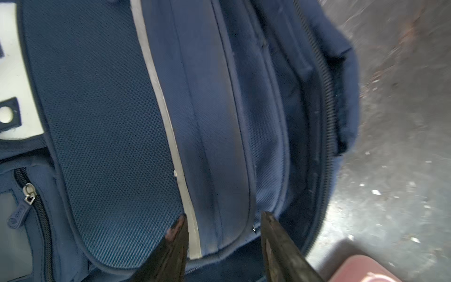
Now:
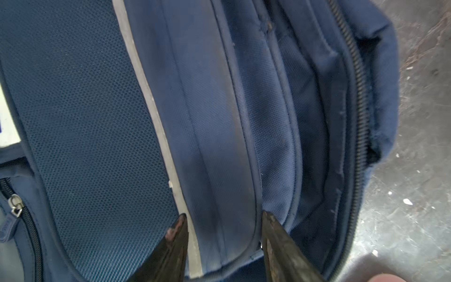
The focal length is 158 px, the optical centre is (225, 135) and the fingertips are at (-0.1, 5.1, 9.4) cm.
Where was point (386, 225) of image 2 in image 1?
[359, 212]
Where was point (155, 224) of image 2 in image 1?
[161, 209]
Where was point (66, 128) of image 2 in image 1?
[85, 122]
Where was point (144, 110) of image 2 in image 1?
[155, 108]
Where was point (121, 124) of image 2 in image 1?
[134, 120]
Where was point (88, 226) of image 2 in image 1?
[101, 210]
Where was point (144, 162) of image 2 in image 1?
[153, 153]
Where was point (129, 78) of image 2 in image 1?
[143, 80]
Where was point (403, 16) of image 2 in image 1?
[369, 40]
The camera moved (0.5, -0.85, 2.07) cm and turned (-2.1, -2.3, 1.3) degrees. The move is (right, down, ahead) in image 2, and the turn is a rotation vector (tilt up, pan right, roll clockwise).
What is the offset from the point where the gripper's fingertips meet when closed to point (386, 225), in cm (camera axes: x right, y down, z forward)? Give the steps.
Match in image 1: (359, 212)
Lens distortion: small
Corrected for the turn = (359, 212) rotated by (2.1, 2.3, -1.3) degrees = (370, 204)
Shift in y = 204 - 225 = -21 px
Pixels from centre = 204 - 135 = 69 px
Depth = (focal length × move down - pixels from centre × move ahead) / shift = (158 × (-0.85) - 69 × 2.07) / (-21) = (-134.3 - 142.83) / (-21) = -277.13 / (-21) = 13.2 cm
Right of the camera ≈ 13.6 cm
Down from the camera ≈ 7.1 cm
Offset = (right, down, depth) - fingertips = (13.6, 7.1, 13.2) - (-0.1, 5.1, 9.4) = (13.7, 2.0, 3.8) cm
Between the fingers? no
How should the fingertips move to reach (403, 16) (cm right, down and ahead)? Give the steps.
Match in image 1: (369, 40)
Lens distortion: small
Corrected for the turn = (369, 40) rotated by (2.1, 2.3, -1.3) degrees = (382, 24)
Shift in x = 382 - 403 = -21 px
Pixels from centre = 382 - 225 = 157 px
Depth = (focal length × move right - pixels from centre × move ahead) / shift = (158 × 0.5 - 157 × 2.07) / (-21) = (79 - 324.99) / (-21) = -245.99 / (-21) = 11.7 cm
Right of the camera ≈ 13.3 cm
Down from the camera ≈ -8.2 cm
Offset = (right, down, depth) - fingertips = (13.3, -8.2, 11.7) - (-0.1, 5.1, 9.4) = (13.4, -13.3, 2.3) cm
Between the fingers? no
